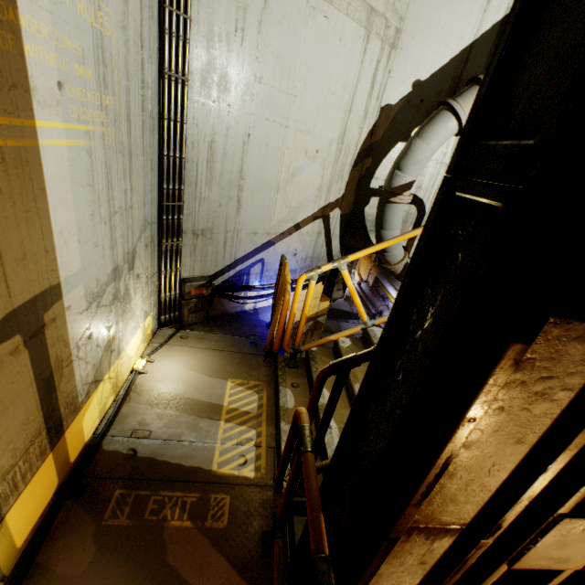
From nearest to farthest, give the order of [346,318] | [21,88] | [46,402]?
[21,88]
[46,402]
[346,318]

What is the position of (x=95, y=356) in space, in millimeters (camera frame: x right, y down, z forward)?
(-1897, 612, 2816)

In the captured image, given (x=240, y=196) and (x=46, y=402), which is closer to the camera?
(x=46, y=402)

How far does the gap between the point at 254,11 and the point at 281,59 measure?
0.60 metres

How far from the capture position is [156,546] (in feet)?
7.58

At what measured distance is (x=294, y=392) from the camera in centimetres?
375

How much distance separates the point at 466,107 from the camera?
4.59 m

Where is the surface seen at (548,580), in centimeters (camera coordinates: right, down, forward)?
(145, 163, 165)

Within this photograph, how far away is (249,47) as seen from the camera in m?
3.75

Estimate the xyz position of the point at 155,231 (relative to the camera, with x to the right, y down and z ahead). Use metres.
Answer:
(-1.86, -0.83, 3.97)

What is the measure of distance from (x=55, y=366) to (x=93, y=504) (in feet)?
4.12

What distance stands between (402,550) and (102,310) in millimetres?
2975

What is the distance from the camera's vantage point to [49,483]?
2.38 metres

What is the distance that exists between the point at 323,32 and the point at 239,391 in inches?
206

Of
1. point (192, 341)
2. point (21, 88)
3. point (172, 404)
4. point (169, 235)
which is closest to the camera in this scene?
point (21, 88)

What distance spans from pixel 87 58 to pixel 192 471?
3.52m

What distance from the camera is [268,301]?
6113mm

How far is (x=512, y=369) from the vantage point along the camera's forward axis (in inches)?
35.9

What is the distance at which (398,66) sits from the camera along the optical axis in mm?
5332

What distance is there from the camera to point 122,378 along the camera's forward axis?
3.60 meters

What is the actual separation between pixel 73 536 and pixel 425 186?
24.3 ft

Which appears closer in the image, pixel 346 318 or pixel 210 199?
pixel 210 199

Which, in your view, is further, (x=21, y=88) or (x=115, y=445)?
(x=115, y=445)
